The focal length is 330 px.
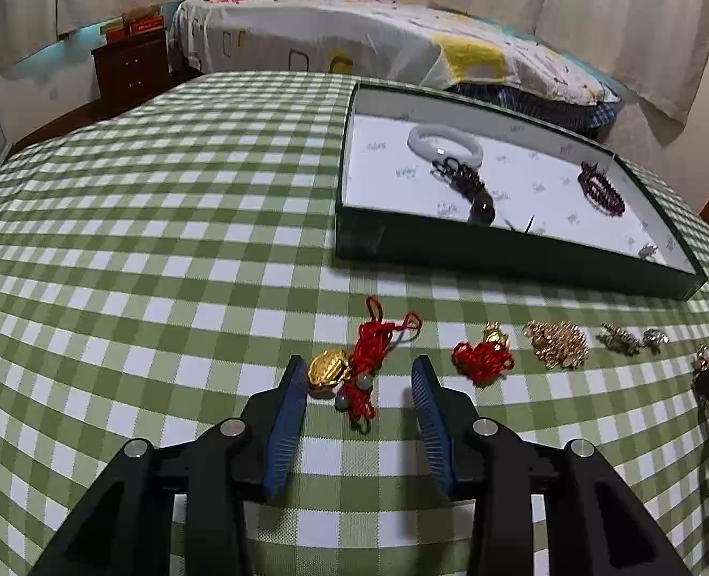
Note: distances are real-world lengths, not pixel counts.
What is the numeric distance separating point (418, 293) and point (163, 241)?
0.488 ft

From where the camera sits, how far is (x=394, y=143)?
265mm

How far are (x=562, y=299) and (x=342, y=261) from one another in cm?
13.6

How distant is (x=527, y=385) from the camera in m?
0.139

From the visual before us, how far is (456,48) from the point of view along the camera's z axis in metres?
0.446

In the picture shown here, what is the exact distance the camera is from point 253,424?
0.080 metres

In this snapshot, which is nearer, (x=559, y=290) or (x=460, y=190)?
(x=559, y=290)

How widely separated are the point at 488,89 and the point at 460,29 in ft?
1.051

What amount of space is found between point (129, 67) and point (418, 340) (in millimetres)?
2124

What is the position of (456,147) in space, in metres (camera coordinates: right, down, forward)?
(0.095, -0.131, 0.278)

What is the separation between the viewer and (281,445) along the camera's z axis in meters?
0.079

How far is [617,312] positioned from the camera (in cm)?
17.5

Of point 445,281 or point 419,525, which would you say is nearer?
point 419,525

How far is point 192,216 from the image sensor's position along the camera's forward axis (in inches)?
7.32

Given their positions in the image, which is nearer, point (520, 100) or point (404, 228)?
point (404, 228)

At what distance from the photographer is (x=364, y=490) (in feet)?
0.347

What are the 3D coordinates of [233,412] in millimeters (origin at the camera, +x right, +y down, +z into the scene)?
(-48, 49, 119)
